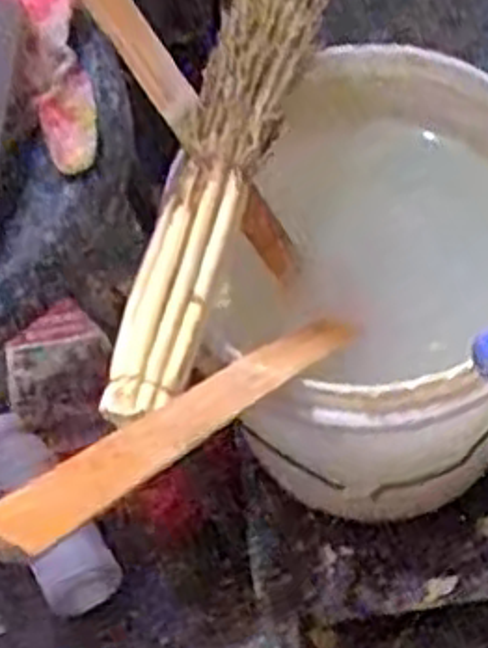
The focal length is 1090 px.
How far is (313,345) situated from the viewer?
0.643 meters

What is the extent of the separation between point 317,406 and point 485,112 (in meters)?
0.267

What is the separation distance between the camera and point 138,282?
59.8 centimetres

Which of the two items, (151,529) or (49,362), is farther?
(49,362)

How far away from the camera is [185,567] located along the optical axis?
2.876 feet

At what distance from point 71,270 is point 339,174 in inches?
9.72

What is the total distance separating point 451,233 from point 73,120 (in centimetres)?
32.0

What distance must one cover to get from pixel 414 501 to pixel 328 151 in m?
0.249

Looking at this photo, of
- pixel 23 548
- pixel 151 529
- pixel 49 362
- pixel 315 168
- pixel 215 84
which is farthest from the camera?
pixel 49 362

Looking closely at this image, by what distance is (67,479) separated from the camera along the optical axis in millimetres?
424

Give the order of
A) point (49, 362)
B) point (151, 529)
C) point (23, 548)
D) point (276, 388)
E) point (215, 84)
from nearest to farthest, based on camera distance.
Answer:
point (23, 548) → point (276, 388) → point (215, 84) → point (151, 529) → point (49, 362)

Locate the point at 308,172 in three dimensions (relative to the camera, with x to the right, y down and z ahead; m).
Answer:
(0.045, -0.101, 0.769)

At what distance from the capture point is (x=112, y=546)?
2.847 feet

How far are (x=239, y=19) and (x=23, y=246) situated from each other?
0.191m

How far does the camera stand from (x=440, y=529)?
79.5 cm

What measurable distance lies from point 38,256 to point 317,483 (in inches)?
9.78

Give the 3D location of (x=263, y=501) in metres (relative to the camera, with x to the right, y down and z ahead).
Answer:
(0.014, 0.135, 0.817)

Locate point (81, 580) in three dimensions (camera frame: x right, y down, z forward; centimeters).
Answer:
(-13.3, 20.8, 87.9)

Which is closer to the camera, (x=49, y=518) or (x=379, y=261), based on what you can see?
(x=49, y=518)

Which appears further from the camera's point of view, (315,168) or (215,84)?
(315,168)

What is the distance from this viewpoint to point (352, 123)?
75.2 cm

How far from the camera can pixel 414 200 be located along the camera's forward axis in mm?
795

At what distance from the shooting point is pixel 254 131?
64.5cm
